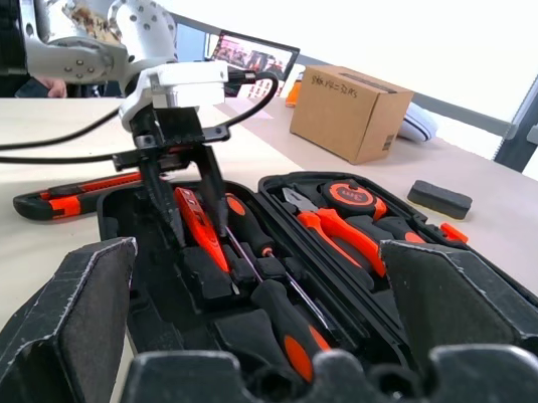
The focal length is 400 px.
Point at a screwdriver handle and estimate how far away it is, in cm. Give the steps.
Position in the image: (242, 221)
Edge pixels: (235, 233), (255, 218)
Apparent span = √((255 − 235)² + (233 − 218)²) = 25 px
Physical span ≈ 2.1 cm
Depth = focal length × physical span ÷ apparent span = 400 × 2.1 ÷ 25 = 33.6 cm
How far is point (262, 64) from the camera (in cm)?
98.9
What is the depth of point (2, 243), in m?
0.310
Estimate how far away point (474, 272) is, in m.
0.069
